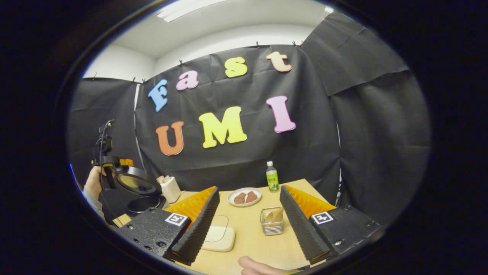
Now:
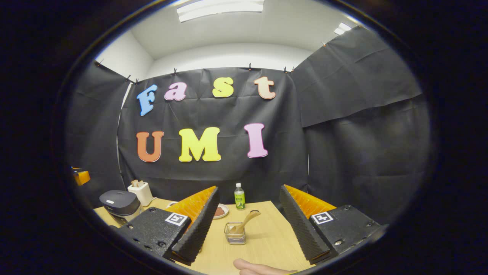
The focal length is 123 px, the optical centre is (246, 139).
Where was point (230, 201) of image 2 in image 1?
[263, 183]
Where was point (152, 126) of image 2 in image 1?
[170, 118]
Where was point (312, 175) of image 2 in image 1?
[344, 146]
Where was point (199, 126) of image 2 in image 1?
[218, 108]
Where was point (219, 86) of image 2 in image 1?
[231, 67]
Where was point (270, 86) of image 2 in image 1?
[284, 59]
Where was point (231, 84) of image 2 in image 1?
[243, 63]
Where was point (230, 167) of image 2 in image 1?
[258, 145]
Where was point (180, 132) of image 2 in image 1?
[200, 118]
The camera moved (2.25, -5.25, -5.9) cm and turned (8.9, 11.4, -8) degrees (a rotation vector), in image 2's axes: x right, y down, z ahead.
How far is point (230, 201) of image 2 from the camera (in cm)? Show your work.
Match in image 1: (263, 183)
Lens distortion: too large to triangulate
Depth by eye ≈ 91.0 cm
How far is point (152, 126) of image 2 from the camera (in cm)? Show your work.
Match in image 1: (170, 118)
Lens distortion: too large to triangulate
Depth by eye ≈ 91.0 cm
